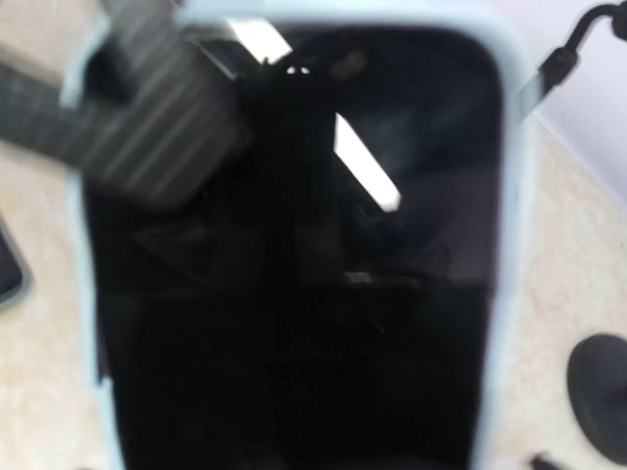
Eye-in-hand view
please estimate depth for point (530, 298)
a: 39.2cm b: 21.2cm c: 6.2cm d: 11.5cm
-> a
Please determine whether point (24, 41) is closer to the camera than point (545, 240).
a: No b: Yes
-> b
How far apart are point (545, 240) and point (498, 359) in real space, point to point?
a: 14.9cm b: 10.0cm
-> a
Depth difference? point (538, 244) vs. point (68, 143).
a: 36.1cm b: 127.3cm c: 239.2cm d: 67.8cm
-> a
